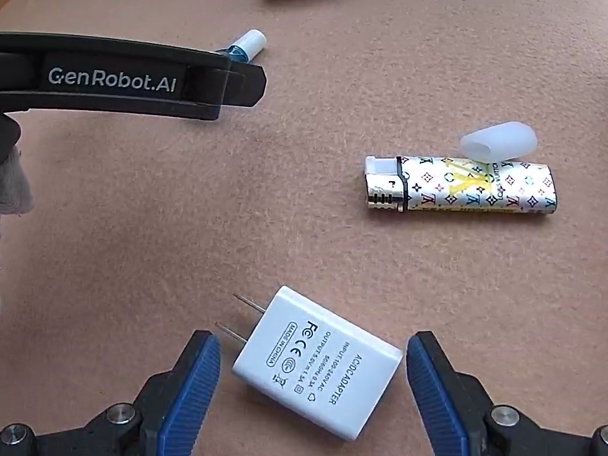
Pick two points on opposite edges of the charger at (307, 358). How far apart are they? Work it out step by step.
Physical size ~ 4.6 cm
Opposite edges: (254, 329), (379, 398)
Size in the image = sqrt((379 - 254)**2 + (398 - 329)**2) = 143 px
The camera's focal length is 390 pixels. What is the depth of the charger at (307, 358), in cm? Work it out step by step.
Distance = focal length * physical size / size in the image = 390 * 4.6 / 143 = 12.5 cm
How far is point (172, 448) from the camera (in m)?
0.07
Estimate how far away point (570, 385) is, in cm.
12.1
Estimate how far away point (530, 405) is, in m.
0.12
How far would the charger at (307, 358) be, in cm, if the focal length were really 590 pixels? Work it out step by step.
Distance = focal length * physical size / size in the image = 590 * 4.6 / 143 = 19.0 cm
